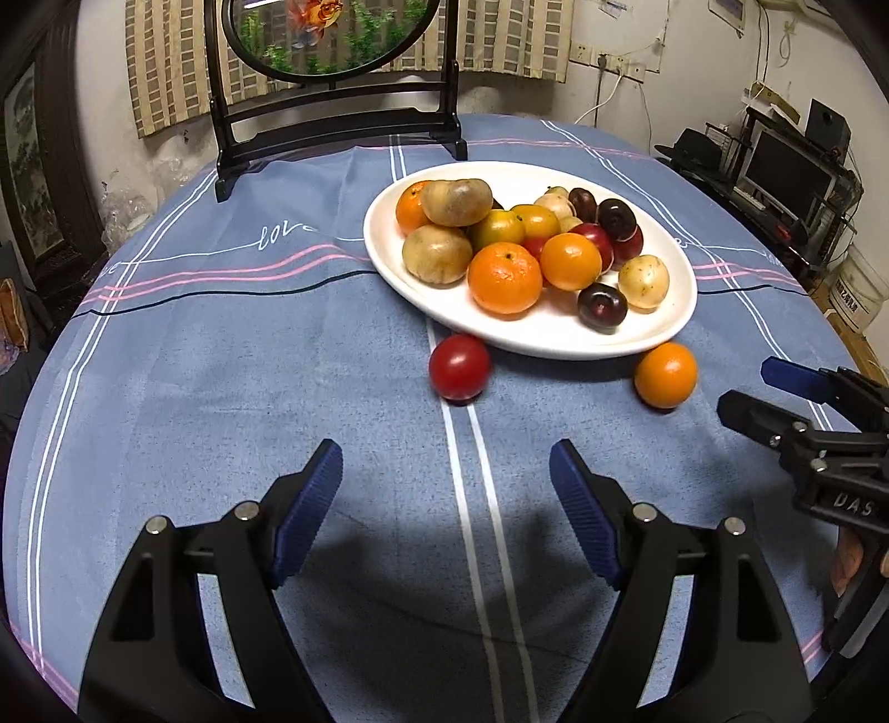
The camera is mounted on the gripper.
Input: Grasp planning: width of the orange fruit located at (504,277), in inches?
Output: 1.7 in
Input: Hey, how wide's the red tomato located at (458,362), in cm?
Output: 2.9 cm
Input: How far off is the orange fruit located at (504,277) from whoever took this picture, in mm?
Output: 186 mm
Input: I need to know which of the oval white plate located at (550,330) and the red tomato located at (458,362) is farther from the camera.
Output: The oval white plate
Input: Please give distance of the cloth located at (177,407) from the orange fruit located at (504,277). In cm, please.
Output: 20.8 cm
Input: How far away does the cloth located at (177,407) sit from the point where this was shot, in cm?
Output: 15.5 cm
